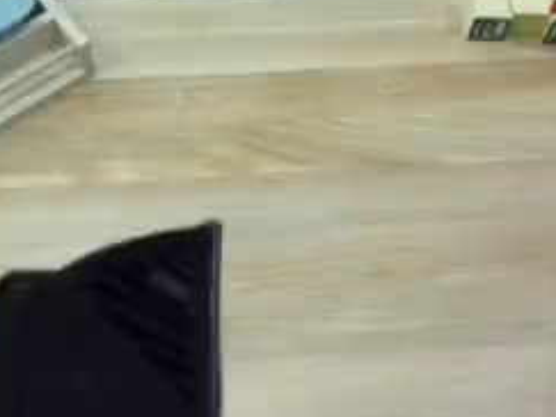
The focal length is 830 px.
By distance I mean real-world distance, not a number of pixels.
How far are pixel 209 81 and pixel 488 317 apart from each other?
27.0 cm

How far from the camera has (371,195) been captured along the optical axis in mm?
609

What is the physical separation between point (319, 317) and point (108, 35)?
11.24 inches

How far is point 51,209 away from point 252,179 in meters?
0.15

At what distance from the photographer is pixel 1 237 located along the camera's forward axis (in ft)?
1.89

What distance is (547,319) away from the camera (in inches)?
22.59

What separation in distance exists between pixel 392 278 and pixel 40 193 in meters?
0.26

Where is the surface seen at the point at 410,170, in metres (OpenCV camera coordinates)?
(0.097, -0.028, 0.621)

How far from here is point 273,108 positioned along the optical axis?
0.64 metres

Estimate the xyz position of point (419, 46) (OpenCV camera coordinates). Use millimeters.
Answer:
(113, -130, 674)

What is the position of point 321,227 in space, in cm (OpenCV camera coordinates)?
(3.0, 1.3, 59.5)

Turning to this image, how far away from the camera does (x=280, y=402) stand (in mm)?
537

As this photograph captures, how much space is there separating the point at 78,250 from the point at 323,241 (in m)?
0.17

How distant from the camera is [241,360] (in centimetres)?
54.8

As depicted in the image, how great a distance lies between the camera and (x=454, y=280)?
583 millimetres

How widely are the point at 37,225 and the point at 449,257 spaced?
29.0 cm

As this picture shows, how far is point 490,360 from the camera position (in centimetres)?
55.9

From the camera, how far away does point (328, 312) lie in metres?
0.57
